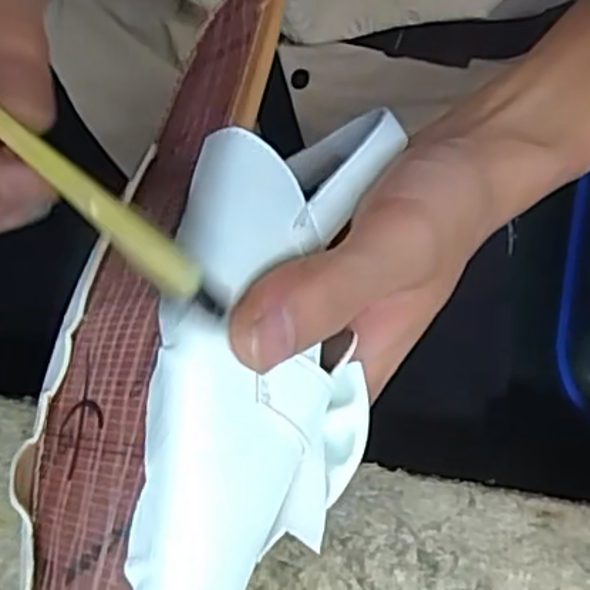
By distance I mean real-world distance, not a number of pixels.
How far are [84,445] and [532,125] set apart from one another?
193 mm

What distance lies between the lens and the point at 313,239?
0.235m

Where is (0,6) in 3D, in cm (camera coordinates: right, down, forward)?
(-7.4, -7.3, 19.4)

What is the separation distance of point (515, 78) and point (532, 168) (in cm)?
5.3

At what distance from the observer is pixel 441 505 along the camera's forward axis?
13.60 inches

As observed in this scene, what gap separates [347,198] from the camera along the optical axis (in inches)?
9.73

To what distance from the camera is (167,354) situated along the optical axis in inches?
7.80

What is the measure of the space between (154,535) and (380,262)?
0.301ft

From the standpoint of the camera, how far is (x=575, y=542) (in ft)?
1.128

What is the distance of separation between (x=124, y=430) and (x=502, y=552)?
201 millimetres

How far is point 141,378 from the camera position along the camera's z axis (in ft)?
0.688

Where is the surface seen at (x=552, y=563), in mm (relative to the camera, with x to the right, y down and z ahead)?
(108, 112, 341)

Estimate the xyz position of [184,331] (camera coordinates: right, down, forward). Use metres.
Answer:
(-0.028, 0.009, 0.199)

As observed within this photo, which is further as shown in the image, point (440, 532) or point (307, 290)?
point (440, 532)

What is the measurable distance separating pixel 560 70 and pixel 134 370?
210 mm

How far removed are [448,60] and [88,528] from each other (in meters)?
0.378

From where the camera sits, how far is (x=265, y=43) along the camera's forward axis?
9.20 inches

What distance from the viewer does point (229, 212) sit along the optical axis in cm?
21.6

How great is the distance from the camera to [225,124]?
23.2 cm
